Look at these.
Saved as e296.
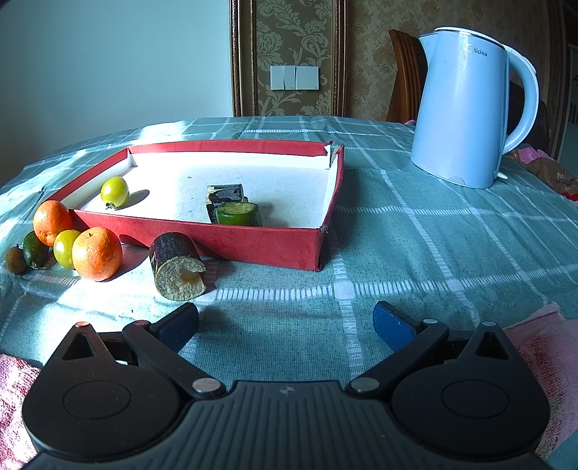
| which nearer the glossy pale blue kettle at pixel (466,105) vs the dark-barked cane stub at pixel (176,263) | The dark-barked cane stub. |
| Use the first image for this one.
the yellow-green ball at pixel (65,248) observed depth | 169 millimetres. |
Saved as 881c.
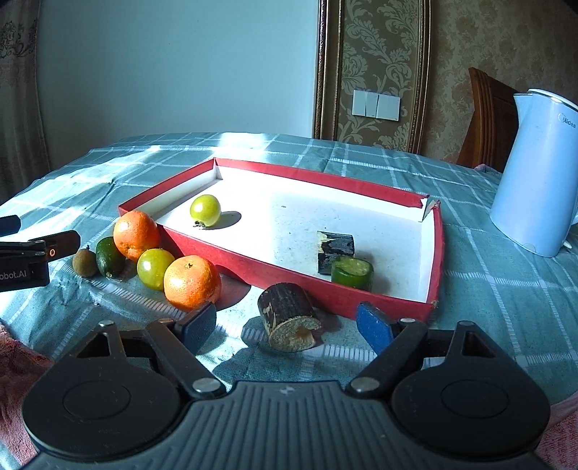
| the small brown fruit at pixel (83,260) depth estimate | 200 millimetres. |
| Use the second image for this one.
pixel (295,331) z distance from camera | 158 millimetres. |
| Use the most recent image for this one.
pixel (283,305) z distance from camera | 160 millimetres. |
